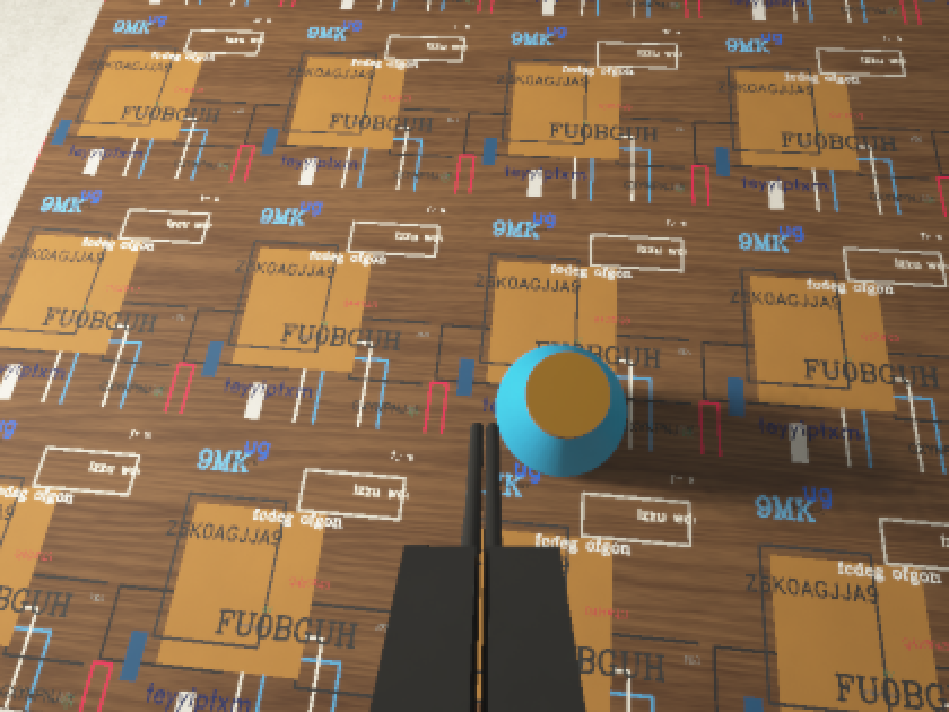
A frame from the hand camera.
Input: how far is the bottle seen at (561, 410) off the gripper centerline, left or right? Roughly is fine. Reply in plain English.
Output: Centering the tool tip on the bottle seen at (561, 410) calls for a sideways translation of 3 cm to the right.
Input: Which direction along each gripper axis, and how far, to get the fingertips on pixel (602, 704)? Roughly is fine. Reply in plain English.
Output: The hand-frame displacement from the fingertips to pixel (602, 704) is 6 cm to the right, 20 cm down and 5 cm forward.
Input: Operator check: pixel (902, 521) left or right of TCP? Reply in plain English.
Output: For alignment with pixel (902, 521), the direction of travel is right.
